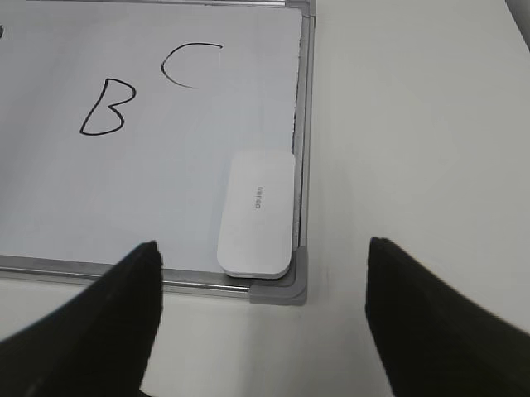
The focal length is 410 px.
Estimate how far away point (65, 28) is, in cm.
57.0
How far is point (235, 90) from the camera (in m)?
0.48
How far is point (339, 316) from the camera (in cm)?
32.0
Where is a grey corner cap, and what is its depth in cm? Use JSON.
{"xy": [296, 289], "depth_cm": 32.2}
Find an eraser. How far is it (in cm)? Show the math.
Location: (257, 212)
Opposite edges: (223, 211), (293, 215)
Span in pixels = √((293 - 223)² + (215 - 211)²) = 70 px
Physical span ≈ 6.3 cm
Distance from the camera = focal length · physical span / span in pixels = 410 · 6.3 / 70 = 36.9 cm
